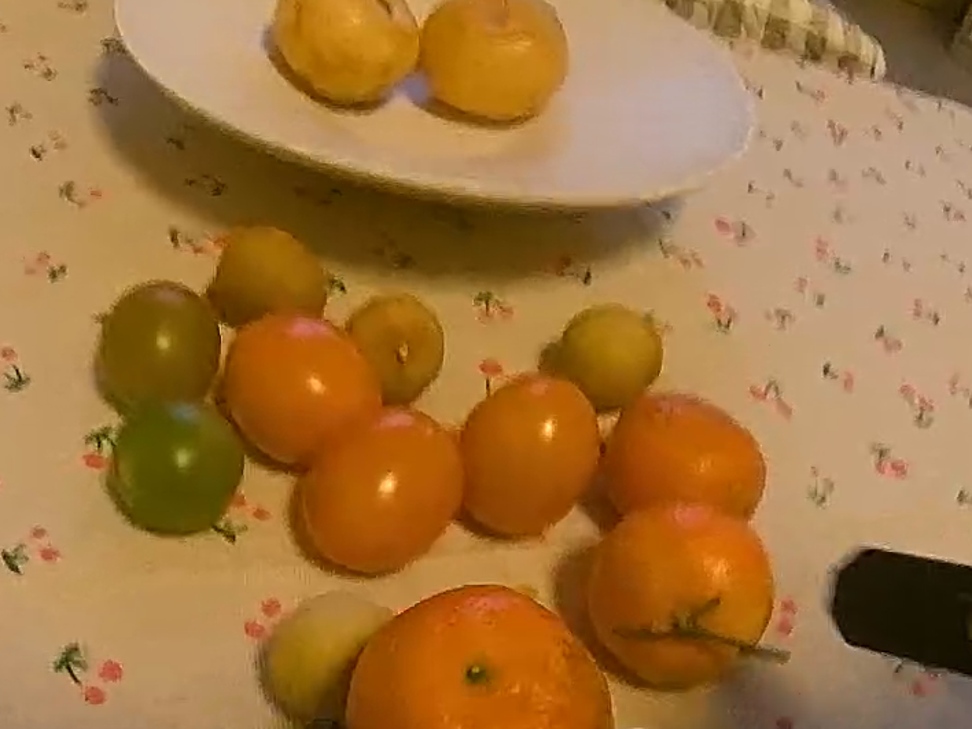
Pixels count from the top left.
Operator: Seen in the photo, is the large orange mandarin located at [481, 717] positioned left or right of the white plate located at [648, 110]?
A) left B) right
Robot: A
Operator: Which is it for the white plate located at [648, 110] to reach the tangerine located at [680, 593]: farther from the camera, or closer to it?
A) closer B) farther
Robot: A
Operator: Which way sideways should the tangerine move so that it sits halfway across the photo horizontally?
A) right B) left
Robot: B
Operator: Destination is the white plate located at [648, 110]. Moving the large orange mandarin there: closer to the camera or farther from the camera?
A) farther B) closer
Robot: A
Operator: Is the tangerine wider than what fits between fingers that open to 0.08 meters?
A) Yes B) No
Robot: B
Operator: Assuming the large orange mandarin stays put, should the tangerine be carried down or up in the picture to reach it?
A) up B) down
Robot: B
